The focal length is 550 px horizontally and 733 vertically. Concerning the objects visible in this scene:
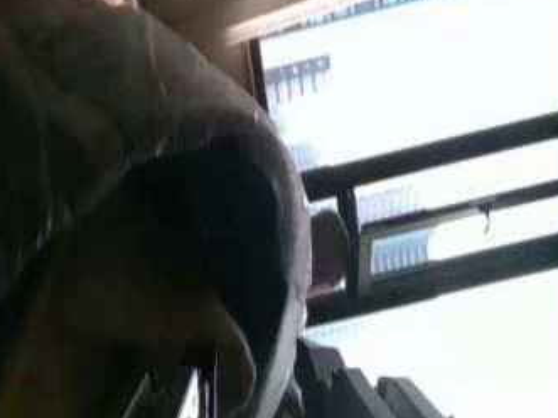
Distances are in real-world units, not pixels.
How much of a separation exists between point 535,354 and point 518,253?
0.577 metres

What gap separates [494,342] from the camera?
3602 mm

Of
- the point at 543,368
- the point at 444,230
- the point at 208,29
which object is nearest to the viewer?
the point at 208,29

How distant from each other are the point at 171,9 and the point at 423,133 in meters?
1.531

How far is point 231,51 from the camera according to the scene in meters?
2.812

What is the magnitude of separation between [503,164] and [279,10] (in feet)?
5.081

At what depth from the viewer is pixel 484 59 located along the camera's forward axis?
10.273 ft

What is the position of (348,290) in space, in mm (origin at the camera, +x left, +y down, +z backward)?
(-404, 367, -3360)

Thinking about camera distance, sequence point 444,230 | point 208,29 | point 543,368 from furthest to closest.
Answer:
point 543,368, point 444,230, point 208,29

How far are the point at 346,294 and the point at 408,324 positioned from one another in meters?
0.444

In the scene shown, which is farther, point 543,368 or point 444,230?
point 543,368

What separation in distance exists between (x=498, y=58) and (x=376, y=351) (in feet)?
4.863

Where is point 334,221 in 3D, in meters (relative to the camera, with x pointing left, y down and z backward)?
(-0.293, 0.049, -3.038)

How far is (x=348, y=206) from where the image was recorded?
325.4 cm

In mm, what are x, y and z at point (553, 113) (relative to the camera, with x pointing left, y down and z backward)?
(-1561, -413, -3251)

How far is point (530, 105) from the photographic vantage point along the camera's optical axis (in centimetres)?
322.6

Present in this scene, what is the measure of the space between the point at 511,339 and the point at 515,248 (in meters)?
0.487

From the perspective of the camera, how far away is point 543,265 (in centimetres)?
345.4

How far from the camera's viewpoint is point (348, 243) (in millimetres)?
3102

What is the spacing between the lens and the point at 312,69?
9.962 ft

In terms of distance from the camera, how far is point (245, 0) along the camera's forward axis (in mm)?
2662
